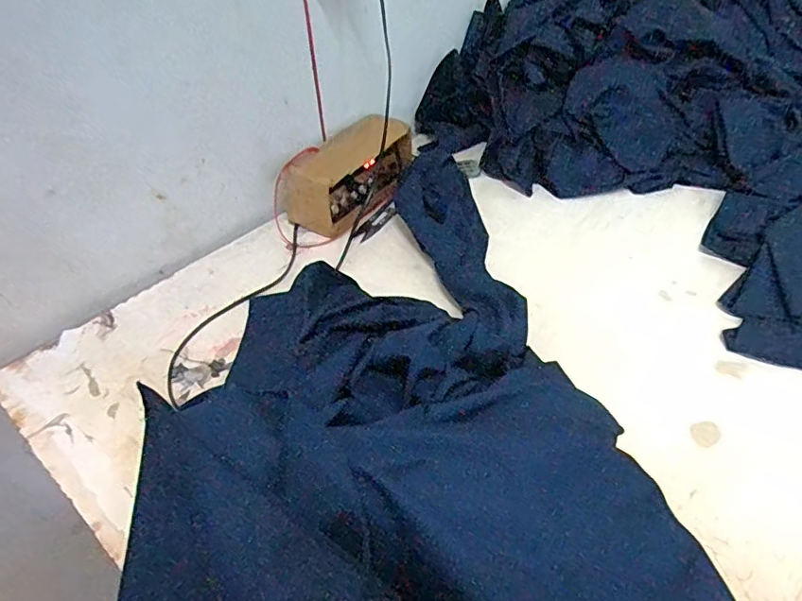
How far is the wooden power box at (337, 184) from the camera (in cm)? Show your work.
Edges: (286, 217), (411, 137)
True size ≈ 19.1 cm
Apparent size = sqrt((411 - 286)^2 + (217 - 137)^2) = 148 px
Focal length ≈ 540 px
Depth = focal length * true size / apparent size = 540 * 19.1 / 148 = 69.7 cm
